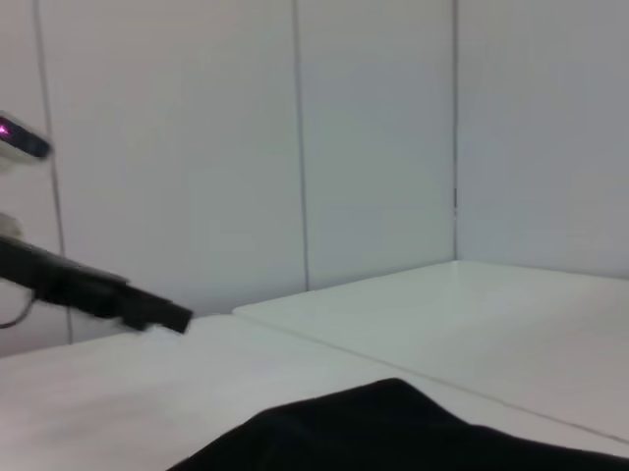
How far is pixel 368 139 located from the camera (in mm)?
1150

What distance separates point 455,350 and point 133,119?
0.57 metres

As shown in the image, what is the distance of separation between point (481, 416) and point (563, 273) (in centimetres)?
68.0

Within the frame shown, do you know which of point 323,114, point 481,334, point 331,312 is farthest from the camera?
point 323,114

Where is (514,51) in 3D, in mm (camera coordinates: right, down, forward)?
(372, -357, 1154)

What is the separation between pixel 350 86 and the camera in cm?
111.6

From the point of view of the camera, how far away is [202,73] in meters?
0.95

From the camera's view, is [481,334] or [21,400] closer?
[21,400]

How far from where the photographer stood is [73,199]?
0.86 meters

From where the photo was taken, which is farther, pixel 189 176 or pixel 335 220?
pixel 335 220

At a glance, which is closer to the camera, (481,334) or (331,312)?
(481,334)

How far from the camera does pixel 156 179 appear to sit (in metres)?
0.92

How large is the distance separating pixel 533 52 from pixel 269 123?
51.8 cm

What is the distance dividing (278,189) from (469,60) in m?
0.51

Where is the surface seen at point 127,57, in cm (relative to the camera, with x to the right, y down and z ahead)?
(-28.5, -26.5, 88.5)

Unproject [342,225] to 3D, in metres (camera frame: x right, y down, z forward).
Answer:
(0.041, -0.022, 1.132)

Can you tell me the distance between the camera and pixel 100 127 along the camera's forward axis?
873 millimetres

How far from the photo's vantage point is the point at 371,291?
1046 millimetres

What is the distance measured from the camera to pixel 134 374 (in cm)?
67.1

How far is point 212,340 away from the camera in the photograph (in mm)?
783

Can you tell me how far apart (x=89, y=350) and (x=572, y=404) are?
56.6cm

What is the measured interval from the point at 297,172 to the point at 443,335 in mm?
433

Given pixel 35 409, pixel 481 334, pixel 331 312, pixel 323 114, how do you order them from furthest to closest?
pixel 323 114 → pixel 331 312 → pixel 481 334 → pixel 35 409
